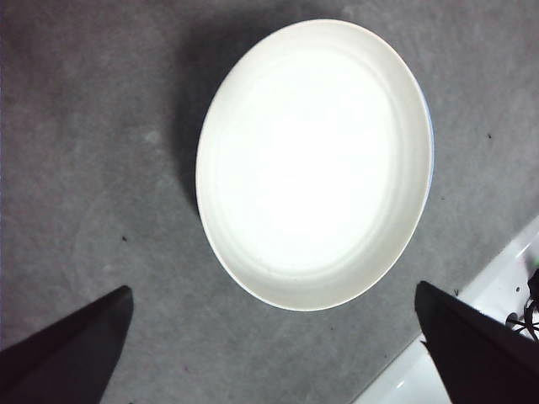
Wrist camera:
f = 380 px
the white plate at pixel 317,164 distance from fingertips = 187 mm
